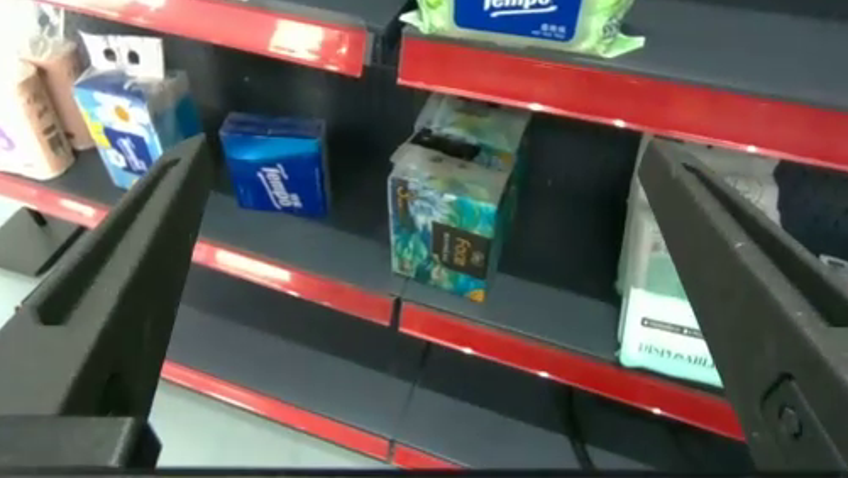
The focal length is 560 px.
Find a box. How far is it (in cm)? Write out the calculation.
Pixel: (275, 146)
Edge pixels: (228, 160), (327, 169)
Apparent size = √((327 − 228)² + (169 − 160)²) = 99 px
Actual size ≈ 15.5 cm
Depth = focal length × actual size / apparent size = 560 × 15.5 / 99 = 87.7 cm
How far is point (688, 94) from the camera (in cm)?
41.8
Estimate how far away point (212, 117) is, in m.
1.080
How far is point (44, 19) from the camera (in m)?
0.980
